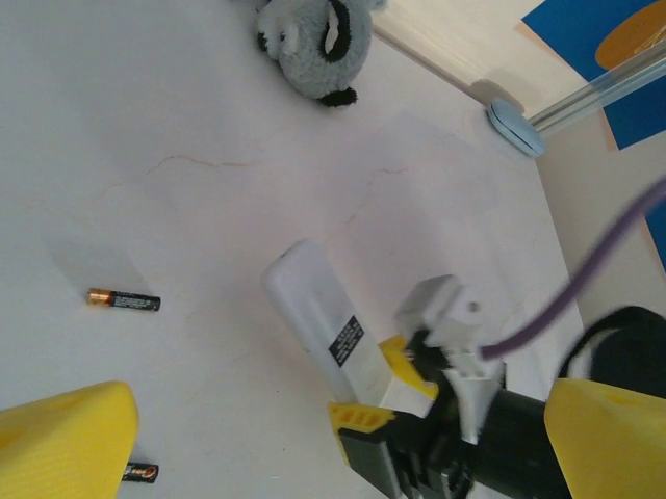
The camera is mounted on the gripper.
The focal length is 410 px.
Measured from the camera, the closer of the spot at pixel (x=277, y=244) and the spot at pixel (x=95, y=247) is the spot at pixel (x=95, y=247).
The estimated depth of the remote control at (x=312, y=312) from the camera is 262mm.
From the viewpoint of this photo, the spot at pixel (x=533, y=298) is 619mm away.
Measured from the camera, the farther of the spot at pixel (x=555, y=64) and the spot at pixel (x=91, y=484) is the spot at pixel (x=555, y=64).
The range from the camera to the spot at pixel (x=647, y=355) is 165mm.
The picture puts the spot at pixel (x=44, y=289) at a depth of 242mm.
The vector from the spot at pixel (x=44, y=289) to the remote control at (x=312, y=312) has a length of 162mm.
